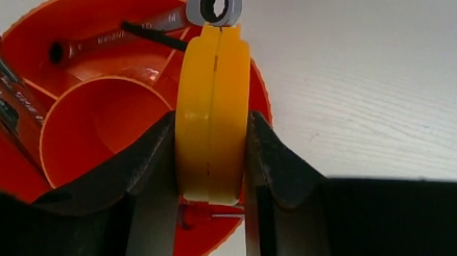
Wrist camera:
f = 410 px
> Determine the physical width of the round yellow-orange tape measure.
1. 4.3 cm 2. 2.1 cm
2
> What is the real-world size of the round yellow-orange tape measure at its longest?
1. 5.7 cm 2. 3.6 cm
1
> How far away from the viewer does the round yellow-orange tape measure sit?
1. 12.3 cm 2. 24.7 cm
1
